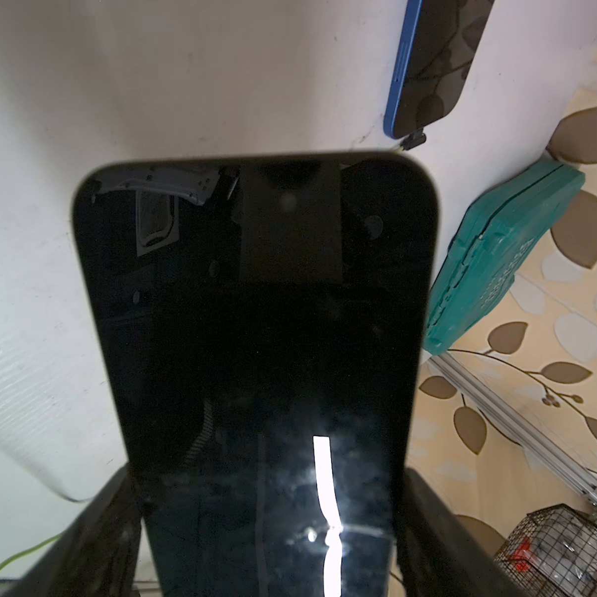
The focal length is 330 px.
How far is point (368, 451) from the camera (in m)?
0.083
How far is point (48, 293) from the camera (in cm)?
14.5
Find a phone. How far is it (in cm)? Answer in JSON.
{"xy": [257, 266], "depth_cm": 7.0}
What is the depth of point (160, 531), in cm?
9.4
